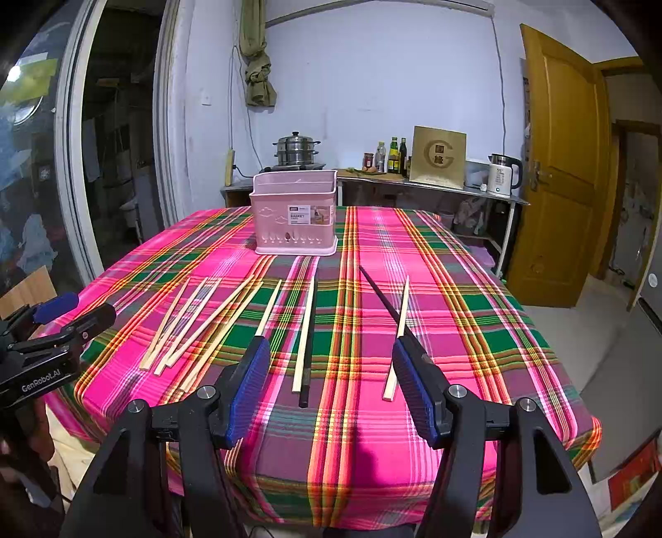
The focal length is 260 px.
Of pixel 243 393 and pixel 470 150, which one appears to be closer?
pixel 243 393

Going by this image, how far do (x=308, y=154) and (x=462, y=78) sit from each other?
1.246m

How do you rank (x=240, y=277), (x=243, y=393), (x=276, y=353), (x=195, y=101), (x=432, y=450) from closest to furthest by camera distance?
1. (x=243, y=393)
2. (x=432, y=450)
3. (x=276, y=353)
4. (x=240, y=277)
5. (x=195, y=101)

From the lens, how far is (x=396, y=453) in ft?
0.480

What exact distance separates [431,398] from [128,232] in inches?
125.97

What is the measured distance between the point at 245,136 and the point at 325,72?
0.748 meters

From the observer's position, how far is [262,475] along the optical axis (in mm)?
131

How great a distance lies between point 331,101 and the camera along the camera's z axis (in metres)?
1.480

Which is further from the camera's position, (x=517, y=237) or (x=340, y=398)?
(x=517, y=237)

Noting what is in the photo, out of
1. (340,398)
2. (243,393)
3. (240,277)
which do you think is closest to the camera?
(243,393)

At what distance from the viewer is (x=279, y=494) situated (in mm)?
126

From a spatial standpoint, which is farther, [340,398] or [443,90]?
[443,90]

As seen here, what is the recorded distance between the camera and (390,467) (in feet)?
0.449

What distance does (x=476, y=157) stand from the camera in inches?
56.01

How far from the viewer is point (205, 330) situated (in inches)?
10.48

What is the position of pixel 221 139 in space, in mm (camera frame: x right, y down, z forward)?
(-669, -858, 1309)

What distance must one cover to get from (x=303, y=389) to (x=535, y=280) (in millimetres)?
1811

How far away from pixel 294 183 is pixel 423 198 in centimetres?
137.7

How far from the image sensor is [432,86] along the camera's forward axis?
126.2cm

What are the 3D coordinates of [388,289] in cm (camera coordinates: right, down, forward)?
(8.0, 1.6, 34.2)

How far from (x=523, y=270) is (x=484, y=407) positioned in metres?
1.741

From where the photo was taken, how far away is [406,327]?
0.270m

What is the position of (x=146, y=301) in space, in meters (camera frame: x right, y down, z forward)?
(-0.276, 0.035, 0.312)
